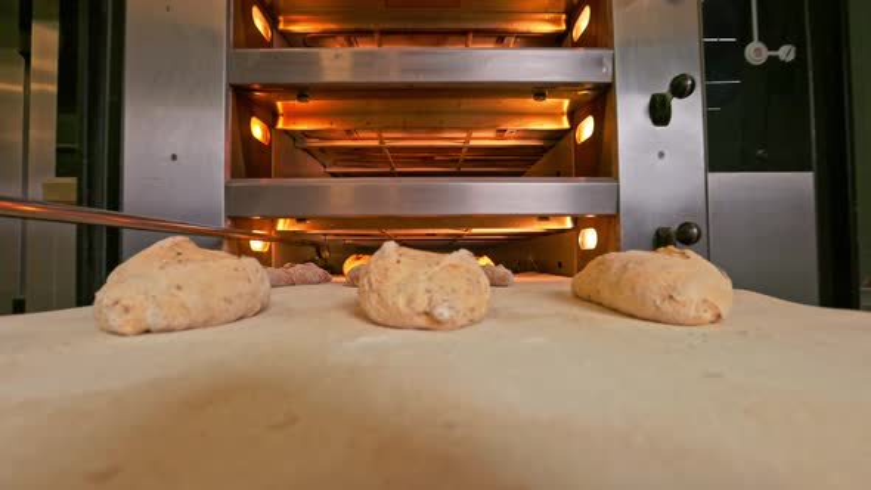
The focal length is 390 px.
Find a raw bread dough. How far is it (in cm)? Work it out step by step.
Pixel: (180, 290)
Opposite edges: (95, 301), (267, 279)
Span in pixels = sqrt((267 - 95)**2 + (301 - 279)**2) = 173 px
Real span ~ 16.7 cm
Distance = focal length * real span / span in pixels = 390 * 16.7 / 173 = 37.6 cm
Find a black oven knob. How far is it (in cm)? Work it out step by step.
Pixel: (666, 99)
Opposite edges: (651, 120), (690, 76)
Span in pixels = sqrt((690 - 651)**2 + (120 - 76)**2) = 59 px
Real span ~ 9.7 cm
Distance = focal length * real span / span in pixels = 390 * 9.7 / 59 = 64.1 cm
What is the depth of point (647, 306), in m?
0.39
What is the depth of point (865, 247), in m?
0.63
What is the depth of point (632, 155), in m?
0.67
